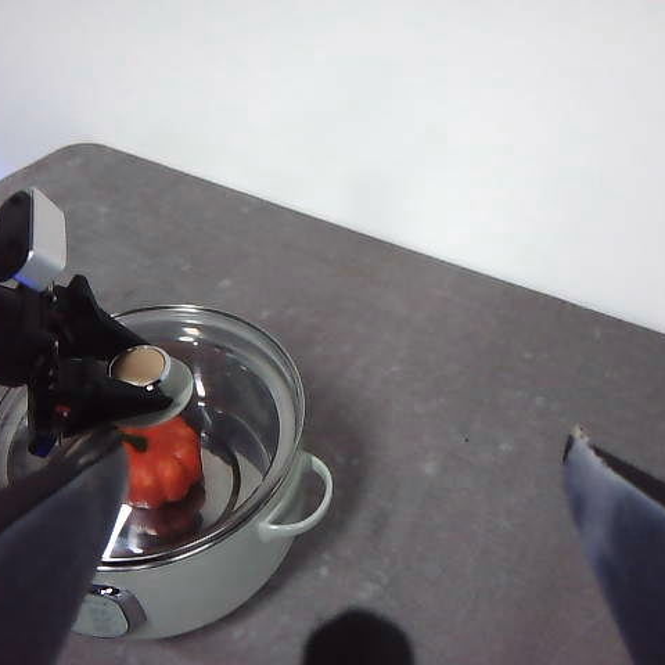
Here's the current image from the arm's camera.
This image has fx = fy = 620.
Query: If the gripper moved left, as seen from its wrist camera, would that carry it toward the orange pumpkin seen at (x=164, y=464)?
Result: yes
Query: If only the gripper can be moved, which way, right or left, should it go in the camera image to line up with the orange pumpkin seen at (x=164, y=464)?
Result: left
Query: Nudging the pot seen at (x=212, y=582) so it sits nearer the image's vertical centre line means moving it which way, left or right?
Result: right
